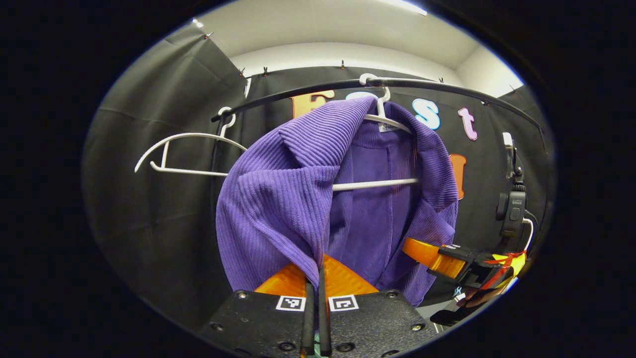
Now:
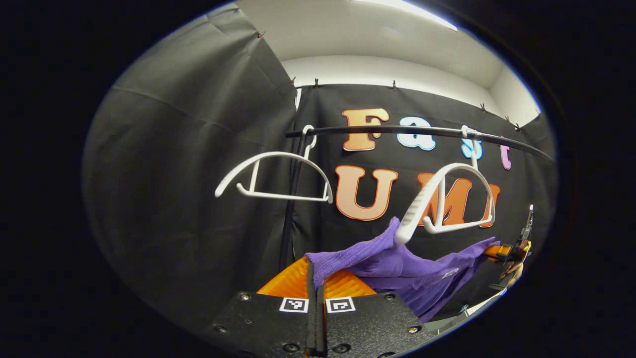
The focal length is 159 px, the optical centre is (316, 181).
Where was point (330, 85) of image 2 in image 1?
[278, 71]
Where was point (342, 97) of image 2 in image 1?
[289, 81]
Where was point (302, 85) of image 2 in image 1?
[251, 75]
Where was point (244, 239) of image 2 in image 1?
[198, 227]
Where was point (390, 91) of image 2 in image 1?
[337, 70]
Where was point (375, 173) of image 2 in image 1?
hidden
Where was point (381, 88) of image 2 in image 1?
[328, 68]
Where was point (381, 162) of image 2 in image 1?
hidden
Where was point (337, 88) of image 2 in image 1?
[285, 73]
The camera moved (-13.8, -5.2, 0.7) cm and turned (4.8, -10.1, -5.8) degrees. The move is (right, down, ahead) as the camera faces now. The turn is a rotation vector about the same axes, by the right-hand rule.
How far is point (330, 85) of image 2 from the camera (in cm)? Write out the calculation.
Same point in image 1: (278, 71)
Lens distortion: too large to triangulate
Depth by eye ≈ 104.0 cm
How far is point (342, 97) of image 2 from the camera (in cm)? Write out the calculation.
Same point in image 1: (289, 81)
Lens distortion: too large to triangulate
Depth by eye ≈ 98.1 cm
